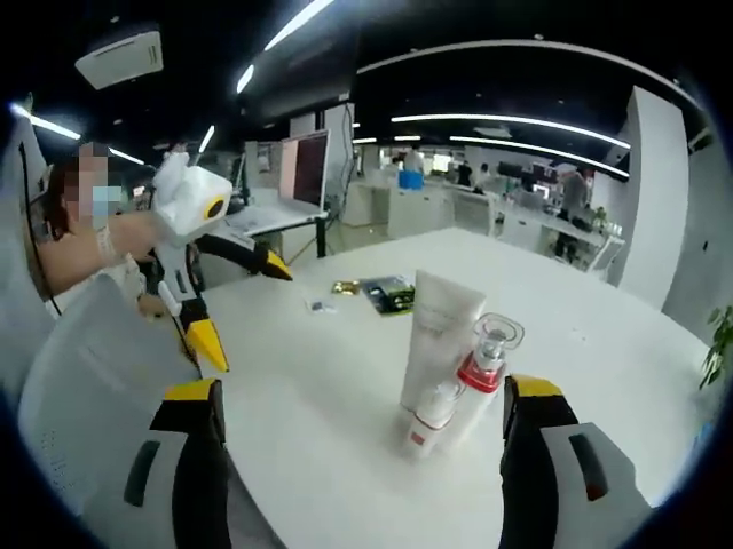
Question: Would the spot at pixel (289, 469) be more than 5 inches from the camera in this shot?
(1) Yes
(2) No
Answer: 1

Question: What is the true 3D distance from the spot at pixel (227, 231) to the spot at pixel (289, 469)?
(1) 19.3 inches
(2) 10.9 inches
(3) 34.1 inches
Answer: 2

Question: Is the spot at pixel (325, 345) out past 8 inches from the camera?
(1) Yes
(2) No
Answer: 1

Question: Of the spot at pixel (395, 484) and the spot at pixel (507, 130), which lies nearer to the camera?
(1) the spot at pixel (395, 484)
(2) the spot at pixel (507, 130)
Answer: 1

